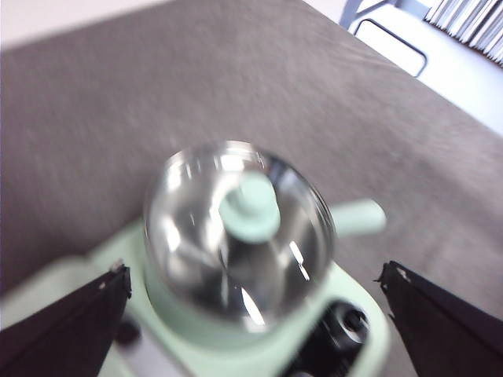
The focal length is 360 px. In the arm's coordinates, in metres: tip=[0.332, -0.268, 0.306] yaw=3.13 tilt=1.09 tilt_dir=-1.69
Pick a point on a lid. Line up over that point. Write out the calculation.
Lid: at (244, 228)
Spot straight below the gripper: below the image
Gap right in the image ≈ 0.012 m
Gap up in the image ≈ 0.096 m
Image right, in the arm's axes = (cos(yaw), sin(yaw)) = (cos(3.13), sin(3.13)) = (-1.000, 0.012)
Image up, in the arm's axes = (-sin(yaw), cos(yaw)) = (-0.012, -1.000)
Move = gap right × image right + gap up × image up = 0.012 × (-1.000, 0.012) + 0.096 × (-0.012, -1.000) = (-0.013, -0.096) m
Target = tip + move = (0.332, -0.268) + (-0.013, -0.096) = (0.319, -0.364) m
Distance to move = √((-0.013)² + (-0.096)²) = 0.097 m
Lined up already (within 0.02 m)? 0.097 ≥ 0.02, so no
